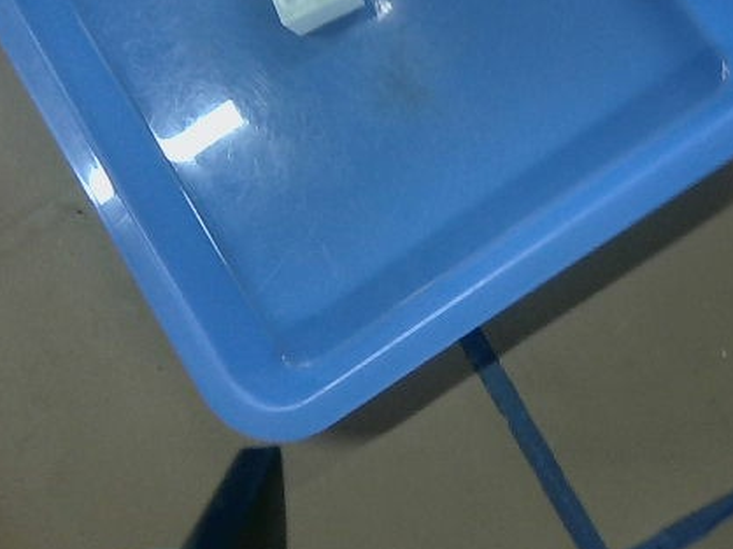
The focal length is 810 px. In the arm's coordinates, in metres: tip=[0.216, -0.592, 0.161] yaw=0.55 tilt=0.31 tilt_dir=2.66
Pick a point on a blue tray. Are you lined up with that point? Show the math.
Blue tray: pixel (325, 202)
Where the gripper would land: (570, 382)
Gap right in the picture: about -0.098 m
Gap up in the picture: about 0.074 m
Picture right, in the arm's axes = (cos(yaw), sin(yaw)) = (cos(0.55), sin(0.55)) = (0.853, 0.523)
Picture up, in the arm's axes = (-sin(yaw), cos(yaw)) = (-0.523, 0.853)
Move = gap right * picture right + gap up * picture up = -0.098 * (0.853, 0.523) + 0.074 * (-0.523, 0.853) = (-0.122, 0.012) m
Goal = tip + move = (0.216, -0.592) + (-0.122, 0.012) = (0.094, -0.580) m
Distance to move = sqrt((-0.122)^2 + 0.012^2) = 0.123 m
Lined up (within 0.02 m)? 0.123 >= 0.02, so no
